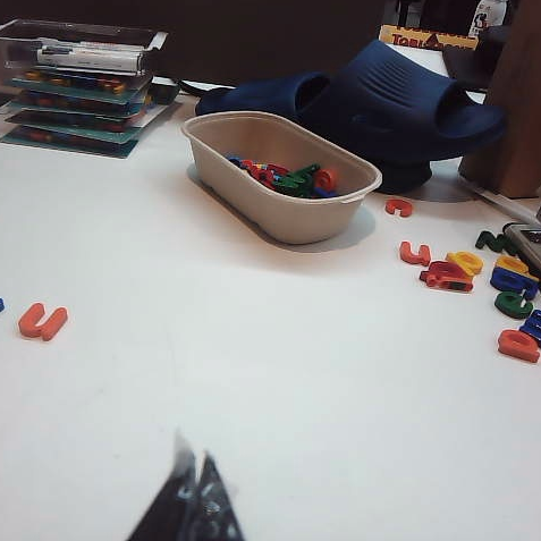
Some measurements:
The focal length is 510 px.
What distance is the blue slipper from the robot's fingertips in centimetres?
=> Roughly 43.7 cm.
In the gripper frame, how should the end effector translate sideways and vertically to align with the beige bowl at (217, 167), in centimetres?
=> Move the gripper 2.2 cm left and 7.1 cm down.
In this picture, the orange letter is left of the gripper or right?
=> The orange letter? left.
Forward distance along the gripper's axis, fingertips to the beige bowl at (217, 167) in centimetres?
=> Roughly 34.5 cm ahead of the tips.
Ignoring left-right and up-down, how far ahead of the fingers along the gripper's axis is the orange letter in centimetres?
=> Roughly 17.3 cm.
